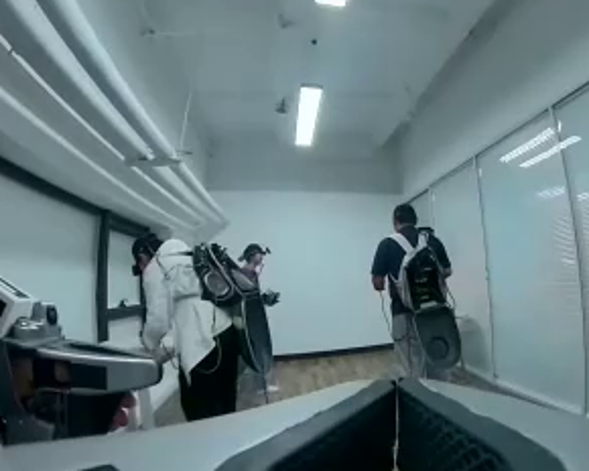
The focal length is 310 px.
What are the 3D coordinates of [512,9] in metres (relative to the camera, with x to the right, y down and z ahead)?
(1.885, -2.212, 1.961)

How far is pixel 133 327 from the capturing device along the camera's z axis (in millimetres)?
3234

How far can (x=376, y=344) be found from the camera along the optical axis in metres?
4.536

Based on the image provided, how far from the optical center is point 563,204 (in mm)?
1623

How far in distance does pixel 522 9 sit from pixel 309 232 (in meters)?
3.958

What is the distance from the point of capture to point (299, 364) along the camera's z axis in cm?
422.8

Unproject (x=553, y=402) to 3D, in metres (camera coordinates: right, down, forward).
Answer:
(1.894, 1.387, 1.638)

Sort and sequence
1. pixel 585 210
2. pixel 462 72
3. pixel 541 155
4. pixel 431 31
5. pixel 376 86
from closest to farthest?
1. pixel 585 210
2. pixel 541 155
3. pixel 431 31
4. pixel 462 72
5. pixel 376 86

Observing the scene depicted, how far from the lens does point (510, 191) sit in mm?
2227

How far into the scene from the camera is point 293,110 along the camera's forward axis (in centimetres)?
397.6

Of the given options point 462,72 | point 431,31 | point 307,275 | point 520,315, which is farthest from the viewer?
point 307,275

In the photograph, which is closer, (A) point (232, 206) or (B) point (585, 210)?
(B) point (585, 210)

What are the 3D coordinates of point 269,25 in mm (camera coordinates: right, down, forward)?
(-347, -1936, 2621)

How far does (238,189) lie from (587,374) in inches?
188.89

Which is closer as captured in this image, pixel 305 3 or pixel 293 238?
pixel 305 3

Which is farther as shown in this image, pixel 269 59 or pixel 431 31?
pixel 269 59

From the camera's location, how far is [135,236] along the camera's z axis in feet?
11.368

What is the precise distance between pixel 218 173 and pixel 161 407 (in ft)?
10.691

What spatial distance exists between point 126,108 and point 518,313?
3.163 meters

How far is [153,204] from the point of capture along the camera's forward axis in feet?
10.627

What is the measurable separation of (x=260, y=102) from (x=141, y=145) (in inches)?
85.95

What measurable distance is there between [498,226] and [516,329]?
100.0cm

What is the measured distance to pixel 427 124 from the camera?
12.790 ft
